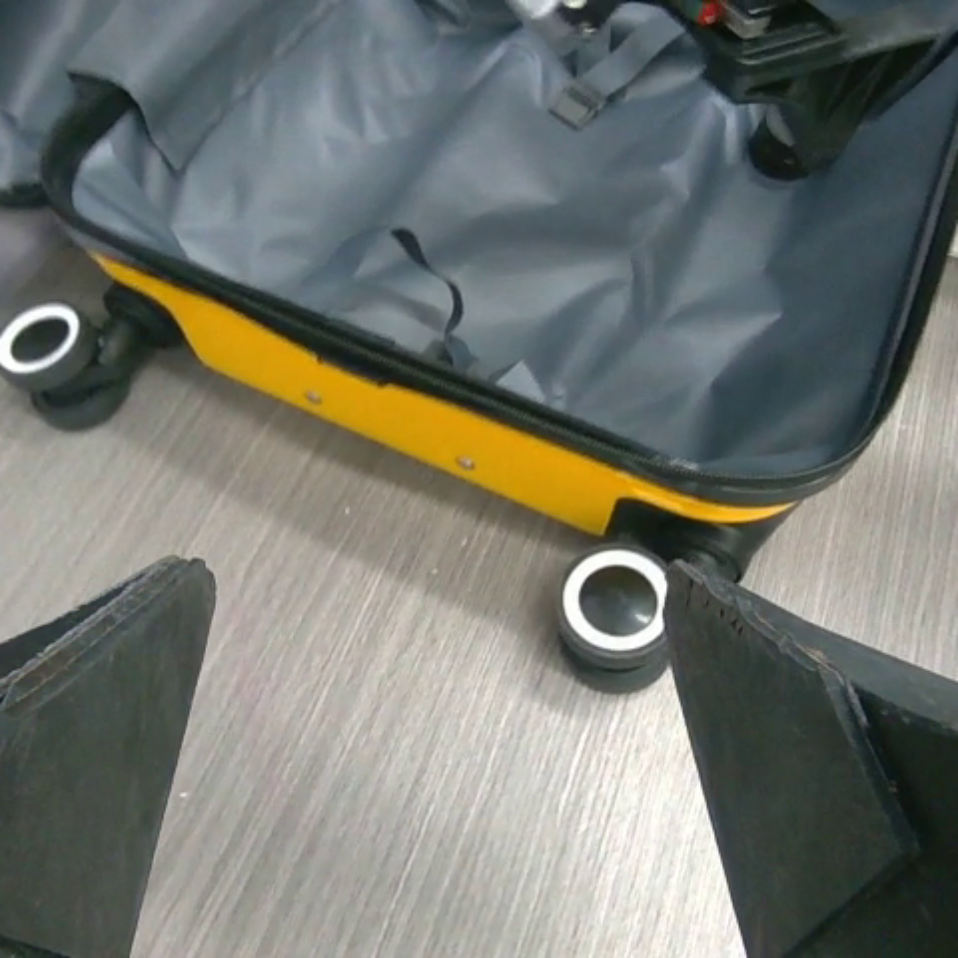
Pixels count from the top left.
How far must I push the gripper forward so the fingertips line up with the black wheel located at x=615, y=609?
In the pointing direction, the distance still to close between the jaws and the black wheel located at x=615, y=609 is 0.089 m.
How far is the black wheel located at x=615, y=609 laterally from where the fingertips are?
In the left-right direction, the black wheel located at x=615, y=609 is displaced from the claw by 0.073 m right.
